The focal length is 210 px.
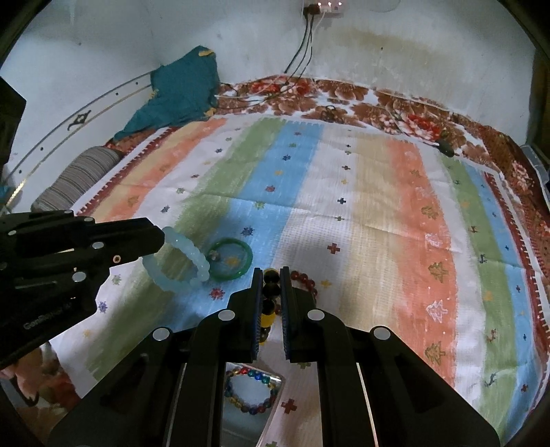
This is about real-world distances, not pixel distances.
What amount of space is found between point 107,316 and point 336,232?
407 mm

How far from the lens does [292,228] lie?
0.343 meters

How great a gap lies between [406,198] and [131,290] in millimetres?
541

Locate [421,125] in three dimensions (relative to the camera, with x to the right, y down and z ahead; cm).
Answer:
(54.1, -36.4, 57.3)

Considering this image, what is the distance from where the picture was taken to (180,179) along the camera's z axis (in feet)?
1.508

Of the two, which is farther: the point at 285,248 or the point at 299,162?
the point at 299,162

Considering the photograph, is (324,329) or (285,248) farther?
(285,248)

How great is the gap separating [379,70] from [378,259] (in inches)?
32.76

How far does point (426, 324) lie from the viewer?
0.218 meters

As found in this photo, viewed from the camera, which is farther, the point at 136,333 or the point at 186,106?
the point at 186,106

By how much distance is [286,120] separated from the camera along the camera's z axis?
63.3 cm

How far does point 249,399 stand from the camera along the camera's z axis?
0.590 feet

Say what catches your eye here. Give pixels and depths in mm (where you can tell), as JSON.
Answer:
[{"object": "striped cushion", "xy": [76, 179]}, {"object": "multicoloured bead bracelet", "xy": [251, 389]}, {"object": "dark red bead bracelet", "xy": [307, 277]}, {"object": "yellow-and-black bead bracelet", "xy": [266, 320]}, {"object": "shiny metal tray", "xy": [277, 382], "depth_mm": 194}, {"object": "green bangle", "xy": [231, 245]}]

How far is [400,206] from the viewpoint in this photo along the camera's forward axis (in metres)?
0.360

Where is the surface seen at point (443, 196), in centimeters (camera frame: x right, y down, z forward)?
(39.9, -6.6, 37.7)

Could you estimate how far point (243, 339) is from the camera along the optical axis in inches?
2.71

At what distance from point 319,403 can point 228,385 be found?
10.8 centimetres

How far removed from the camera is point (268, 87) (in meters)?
0.803
